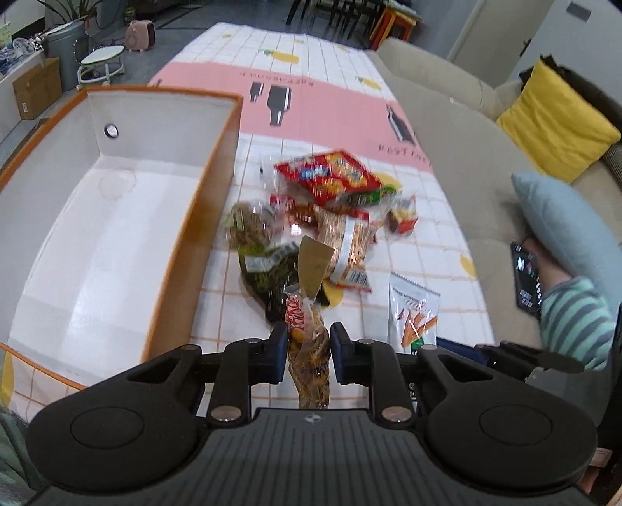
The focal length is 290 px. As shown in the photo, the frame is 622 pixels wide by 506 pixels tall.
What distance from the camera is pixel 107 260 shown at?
0.825ft

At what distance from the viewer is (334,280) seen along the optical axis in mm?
297

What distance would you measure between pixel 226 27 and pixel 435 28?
2.096m

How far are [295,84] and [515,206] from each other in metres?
0.578

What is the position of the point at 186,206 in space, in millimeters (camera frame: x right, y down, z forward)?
(-147, -64, 313)

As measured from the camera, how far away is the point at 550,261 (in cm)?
44.5

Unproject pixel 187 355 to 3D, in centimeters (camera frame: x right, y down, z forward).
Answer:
(-4.2, 3.2, 8.8)

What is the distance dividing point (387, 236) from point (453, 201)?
21.1 cm

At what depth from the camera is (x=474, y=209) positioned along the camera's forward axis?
49.6 centimetres

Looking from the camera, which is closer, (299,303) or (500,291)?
(299,303)

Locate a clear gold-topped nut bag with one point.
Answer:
[309, 331]

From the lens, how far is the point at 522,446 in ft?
0.129

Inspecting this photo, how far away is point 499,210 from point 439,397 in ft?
1.977

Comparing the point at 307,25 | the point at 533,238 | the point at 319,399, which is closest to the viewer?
the point at 319,399

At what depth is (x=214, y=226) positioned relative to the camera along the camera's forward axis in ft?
0.934

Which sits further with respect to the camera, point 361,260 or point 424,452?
point 361,260

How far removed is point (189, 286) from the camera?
0.211 metres

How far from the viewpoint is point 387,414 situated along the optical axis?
60mm
